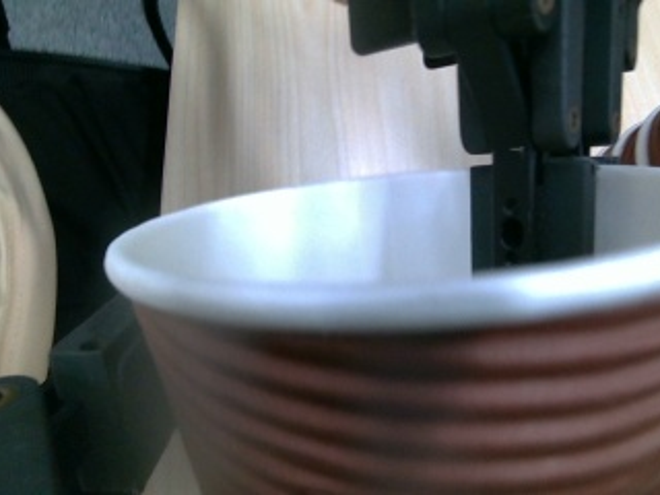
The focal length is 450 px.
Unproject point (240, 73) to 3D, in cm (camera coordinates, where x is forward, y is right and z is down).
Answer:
(23.9, -4.7, -9.2)

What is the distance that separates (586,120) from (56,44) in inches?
48.08

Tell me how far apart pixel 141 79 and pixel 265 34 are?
0.491 feet

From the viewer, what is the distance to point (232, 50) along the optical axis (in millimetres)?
244

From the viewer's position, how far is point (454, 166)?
241mm

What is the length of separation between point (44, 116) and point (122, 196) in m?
0.07

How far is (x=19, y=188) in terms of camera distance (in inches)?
9.49

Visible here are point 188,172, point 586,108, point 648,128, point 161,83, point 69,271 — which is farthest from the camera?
point 161,83

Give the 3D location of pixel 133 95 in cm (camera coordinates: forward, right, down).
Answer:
(33.6, -14.3, -11.1)

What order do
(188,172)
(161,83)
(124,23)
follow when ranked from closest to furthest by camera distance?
(188,172), (161,83), (124,23)

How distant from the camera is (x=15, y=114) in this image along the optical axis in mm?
296

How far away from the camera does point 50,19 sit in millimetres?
1050

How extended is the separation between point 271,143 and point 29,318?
0.14 m

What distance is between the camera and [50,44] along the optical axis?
3.385 ft

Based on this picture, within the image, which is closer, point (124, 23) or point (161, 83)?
point (161, 83)

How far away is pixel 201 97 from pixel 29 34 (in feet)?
3.52

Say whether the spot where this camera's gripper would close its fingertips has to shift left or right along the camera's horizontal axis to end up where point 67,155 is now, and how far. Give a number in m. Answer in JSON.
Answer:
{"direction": "left", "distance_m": 0.181}

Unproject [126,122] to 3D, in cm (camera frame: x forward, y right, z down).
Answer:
(31.8, -13.9, -8.6)

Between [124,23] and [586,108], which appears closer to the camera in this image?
[586,108]

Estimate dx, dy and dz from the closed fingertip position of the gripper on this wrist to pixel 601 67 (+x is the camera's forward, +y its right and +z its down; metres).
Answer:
(-0.014, 0.045, -0.050)

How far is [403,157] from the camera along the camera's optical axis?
238mm

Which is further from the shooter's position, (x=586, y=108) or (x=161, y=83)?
(x=161, y=83)

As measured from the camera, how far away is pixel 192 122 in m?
0.22

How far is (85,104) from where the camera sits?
31.5cm

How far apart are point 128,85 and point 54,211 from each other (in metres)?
0.12

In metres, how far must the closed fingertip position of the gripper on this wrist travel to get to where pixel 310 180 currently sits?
0.12
